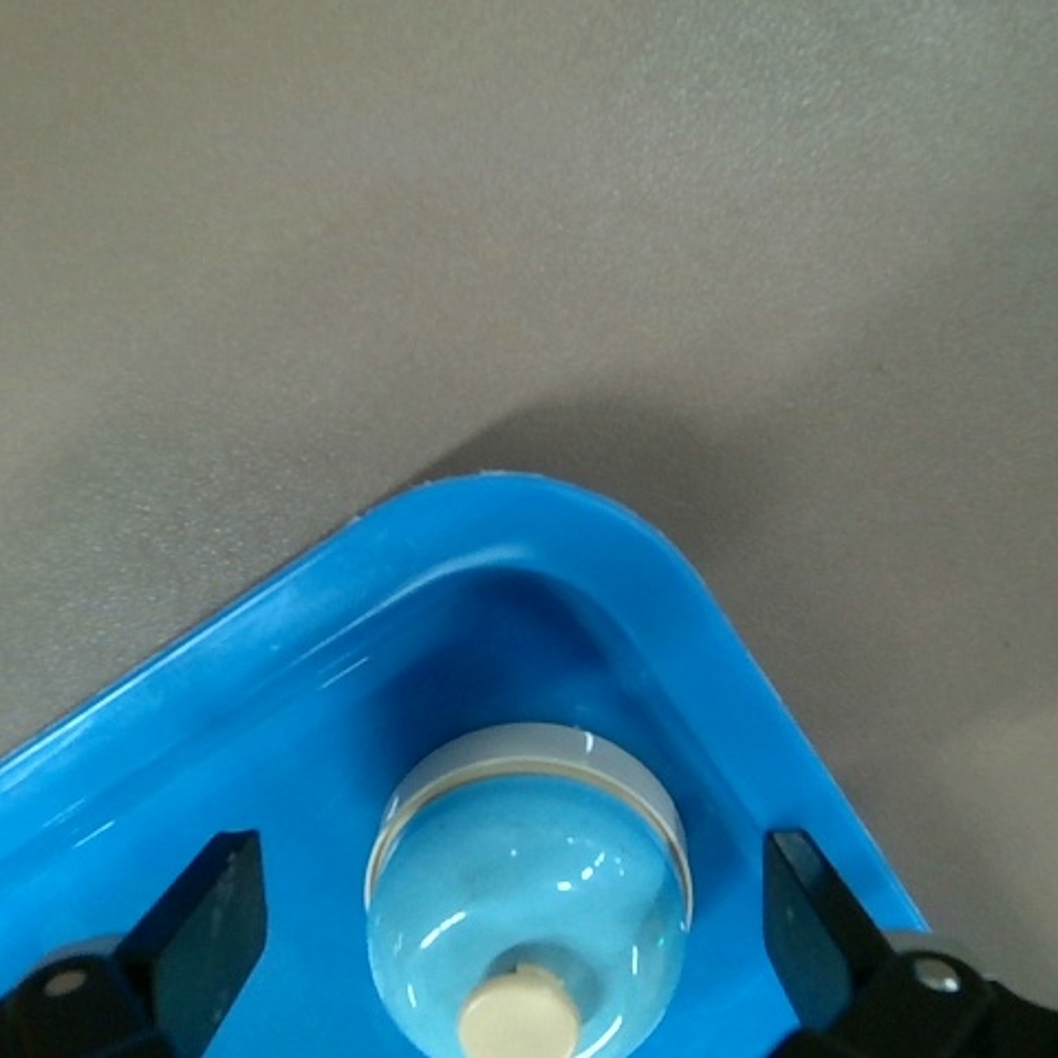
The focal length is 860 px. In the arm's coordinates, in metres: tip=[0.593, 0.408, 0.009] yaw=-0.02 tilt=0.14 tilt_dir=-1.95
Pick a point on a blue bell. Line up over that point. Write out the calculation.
Blue bell: at (525, 887)
Going straight down, the gripper lands at: (513, 842)
Offset right in the picture ≈ 0.005 m
Offset up in the picture ≈ 0.006 m (measured in the arm's xy plane; from this camera angle, the point appears below the landing spot)
Picture right, in the arm's axes = (cos(yaw), sin(yaw)) = (cos(-0.02), sin(-0.02)) = (1.000, -0.020)
Picture up, in the arm's axes = (-sin(yaw), cos(yaw)) = (0.020, 1.000)
Move = offset right × picture right + offset up × picture up = 0.005 × (1.000, -0.020) + 0.006 × (0.020, 1.000) = (0.005, 0.006) m
New position = tip + move = (0.593, 0.408) + (0.005, 0.006) = (0.598, 0.414) m
Distance to move = √(0.005² + 0.006²) = 0.008 m
Lined up already (within 0.02 m)? 0.008 < 0.02, so yes
